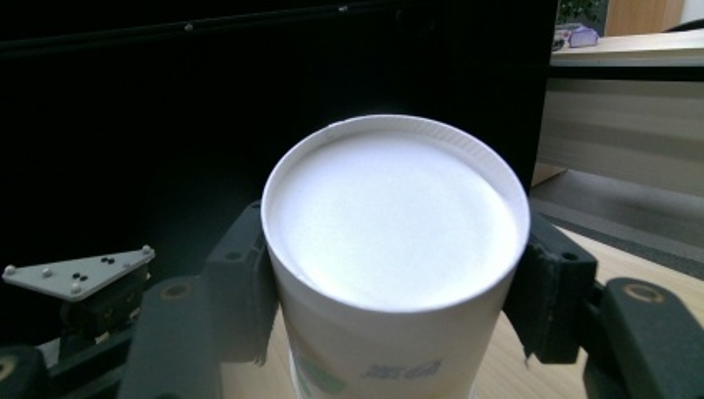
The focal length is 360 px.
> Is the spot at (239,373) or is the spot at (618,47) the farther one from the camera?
The spot at (618,47)
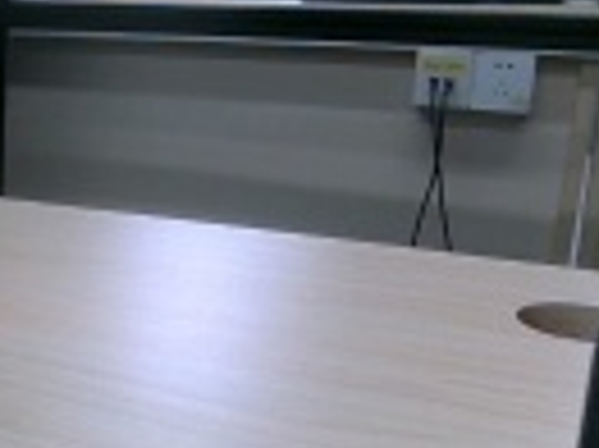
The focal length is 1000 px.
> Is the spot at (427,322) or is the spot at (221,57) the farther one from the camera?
The spot at (221,57)
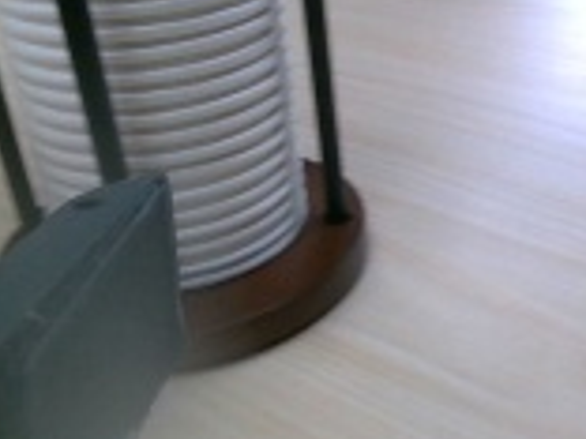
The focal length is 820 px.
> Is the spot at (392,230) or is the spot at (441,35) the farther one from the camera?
The spot at (441,35)
